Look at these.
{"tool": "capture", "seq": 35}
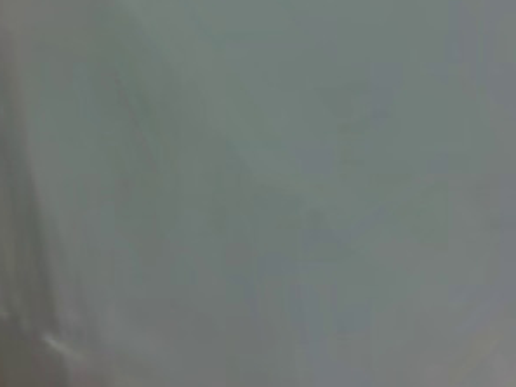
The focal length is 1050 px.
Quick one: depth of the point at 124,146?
48.8 cm

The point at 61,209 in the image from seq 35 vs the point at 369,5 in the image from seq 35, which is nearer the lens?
the point at 369,5 in the image from seq 35

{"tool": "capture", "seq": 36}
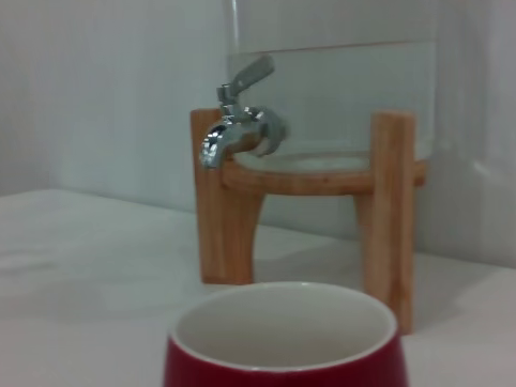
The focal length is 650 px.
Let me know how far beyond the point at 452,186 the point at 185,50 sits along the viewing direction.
18.6 cm

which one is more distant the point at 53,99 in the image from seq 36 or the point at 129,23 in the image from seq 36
the point at 53,99 in the image from seq 36

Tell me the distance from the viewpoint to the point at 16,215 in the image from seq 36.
82.6 cm

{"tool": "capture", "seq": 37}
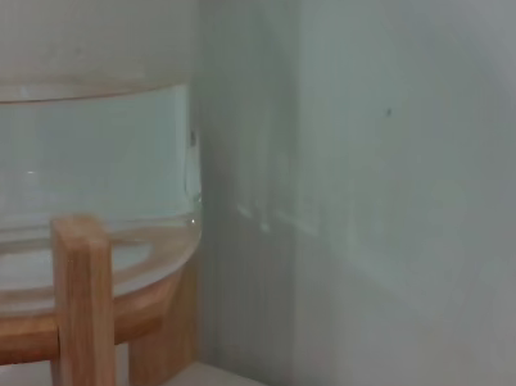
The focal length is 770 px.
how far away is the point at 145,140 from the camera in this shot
30.4 cm

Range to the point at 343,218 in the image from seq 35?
45.7 cm

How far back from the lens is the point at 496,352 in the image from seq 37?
37.0 cm

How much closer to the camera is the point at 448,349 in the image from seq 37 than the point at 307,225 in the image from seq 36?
29.8 cm

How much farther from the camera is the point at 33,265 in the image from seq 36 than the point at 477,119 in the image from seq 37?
25.8 cm

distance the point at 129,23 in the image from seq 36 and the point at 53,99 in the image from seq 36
22.0 cm

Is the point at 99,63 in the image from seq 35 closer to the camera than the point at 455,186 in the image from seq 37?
no

